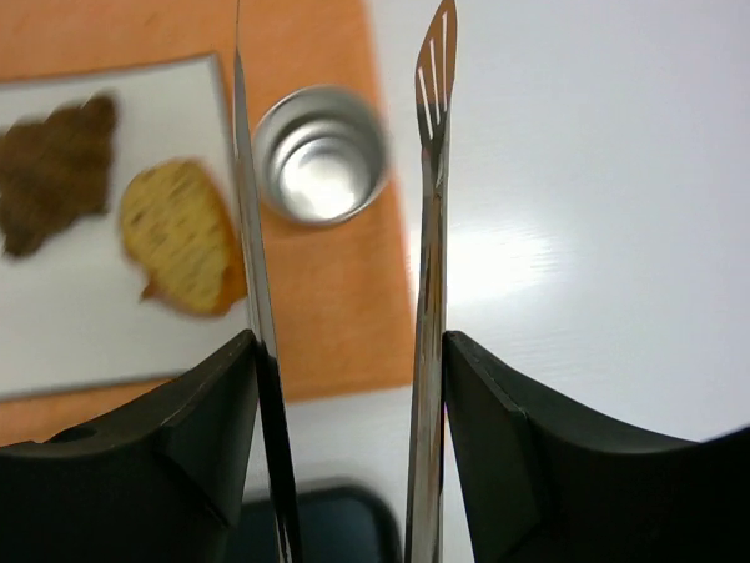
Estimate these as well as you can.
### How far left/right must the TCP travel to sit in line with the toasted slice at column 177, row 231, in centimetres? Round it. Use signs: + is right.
-11

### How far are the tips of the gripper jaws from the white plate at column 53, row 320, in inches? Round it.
11

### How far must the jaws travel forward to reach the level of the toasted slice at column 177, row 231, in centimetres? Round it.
15

